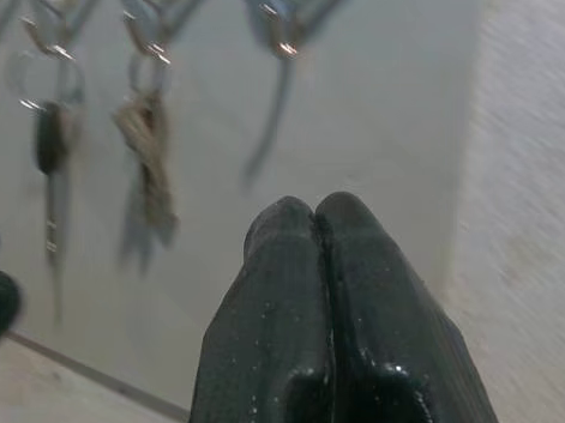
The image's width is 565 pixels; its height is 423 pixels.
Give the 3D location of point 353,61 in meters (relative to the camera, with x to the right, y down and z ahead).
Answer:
(0.023, -0.049, 0.159)

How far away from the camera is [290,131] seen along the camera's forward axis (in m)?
0.174

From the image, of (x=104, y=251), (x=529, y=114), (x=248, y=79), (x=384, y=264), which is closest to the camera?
(x=384, y=264)

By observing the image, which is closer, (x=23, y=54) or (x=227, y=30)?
(x=227, y=30)

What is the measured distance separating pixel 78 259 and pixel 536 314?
200mm

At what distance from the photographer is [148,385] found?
23.5 cm

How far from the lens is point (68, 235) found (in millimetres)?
242

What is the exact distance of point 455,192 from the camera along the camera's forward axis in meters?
0.153

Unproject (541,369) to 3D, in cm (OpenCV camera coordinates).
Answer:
(7.9, 4.8, 15.3)

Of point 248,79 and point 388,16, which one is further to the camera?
point 248,79

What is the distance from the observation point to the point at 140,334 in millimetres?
230

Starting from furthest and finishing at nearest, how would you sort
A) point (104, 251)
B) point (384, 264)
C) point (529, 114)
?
1. point (104, 251)
2. point (529, 114)
3. point (384, 264)

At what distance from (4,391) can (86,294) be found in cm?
11.6

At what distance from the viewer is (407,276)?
0.226ft

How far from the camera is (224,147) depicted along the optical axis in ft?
0.616

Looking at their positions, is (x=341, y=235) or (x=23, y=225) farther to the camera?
(x=23, y=225)

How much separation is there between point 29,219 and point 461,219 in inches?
8.49

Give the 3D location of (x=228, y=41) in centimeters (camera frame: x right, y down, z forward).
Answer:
(-2.0, -6.4, 18.0)

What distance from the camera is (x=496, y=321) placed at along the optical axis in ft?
0.512

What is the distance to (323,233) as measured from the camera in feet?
0.272

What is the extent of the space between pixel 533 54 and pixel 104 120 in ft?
0.559

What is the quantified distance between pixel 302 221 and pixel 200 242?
123 millimetres
